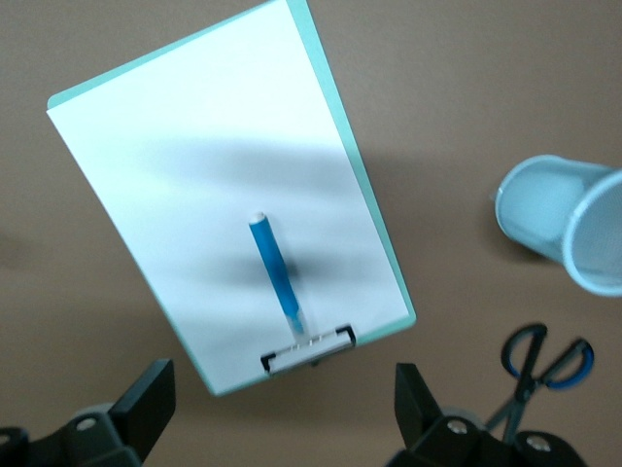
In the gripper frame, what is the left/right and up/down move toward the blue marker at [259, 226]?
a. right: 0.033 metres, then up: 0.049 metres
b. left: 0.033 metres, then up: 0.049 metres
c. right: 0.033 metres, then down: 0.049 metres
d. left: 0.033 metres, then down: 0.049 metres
b.
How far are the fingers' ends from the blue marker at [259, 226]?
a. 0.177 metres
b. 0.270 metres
a.
